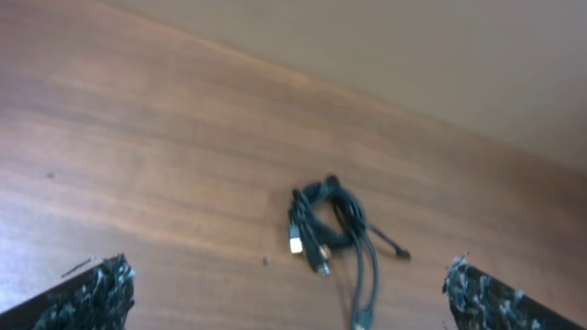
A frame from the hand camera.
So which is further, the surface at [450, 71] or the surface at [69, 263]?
surface at [450, 71]

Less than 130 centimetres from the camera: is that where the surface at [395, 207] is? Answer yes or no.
Yes

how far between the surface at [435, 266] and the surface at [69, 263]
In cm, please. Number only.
44.8

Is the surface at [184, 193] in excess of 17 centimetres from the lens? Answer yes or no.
Yes

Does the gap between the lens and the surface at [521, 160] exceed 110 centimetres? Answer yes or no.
No

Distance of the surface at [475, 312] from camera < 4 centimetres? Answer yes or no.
No

